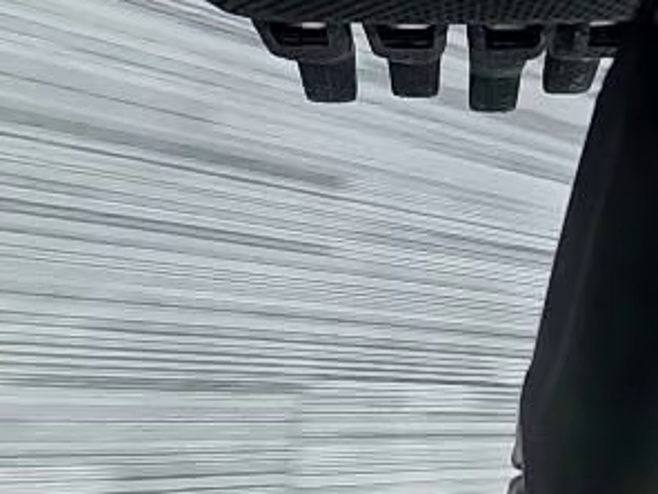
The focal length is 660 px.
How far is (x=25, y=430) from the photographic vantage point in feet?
1.96

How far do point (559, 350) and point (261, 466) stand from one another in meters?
0.64

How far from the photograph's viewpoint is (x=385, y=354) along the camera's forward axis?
715 mm

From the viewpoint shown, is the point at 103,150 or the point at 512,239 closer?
the point at 103,150

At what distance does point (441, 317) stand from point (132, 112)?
0.37 m

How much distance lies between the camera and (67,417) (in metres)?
0.61

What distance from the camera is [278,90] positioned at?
0.66 metres

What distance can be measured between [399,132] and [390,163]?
1.42 inches

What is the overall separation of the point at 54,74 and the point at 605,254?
609 millimetres

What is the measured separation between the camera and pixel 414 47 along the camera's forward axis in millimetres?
121

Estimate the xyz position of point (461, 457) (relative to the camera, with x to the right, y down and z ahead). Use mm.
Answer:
(151, 238, 755)

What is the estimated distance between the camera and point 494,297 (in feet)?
2.52

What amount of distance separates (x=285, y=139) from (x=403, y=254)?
0.18 metres

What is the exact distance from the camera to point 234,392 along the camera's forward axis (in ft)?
2.15

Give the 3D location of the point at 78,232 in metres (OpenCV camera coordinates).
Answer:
(-0.202, -0.014, 0.604)

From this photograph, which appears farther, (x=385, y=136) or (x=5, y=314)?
(x=385, y=136)

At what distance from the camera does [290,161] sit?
66.9 centimetres

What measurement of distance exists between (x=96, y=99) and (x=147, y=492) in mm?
340

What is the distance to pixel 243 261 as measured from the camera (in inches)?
25.80

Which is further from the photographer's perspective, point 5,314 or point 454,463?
point 454,463

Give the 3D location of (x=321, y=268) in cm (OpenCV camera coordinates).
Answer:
(-0.6, 2.0, 68.4)
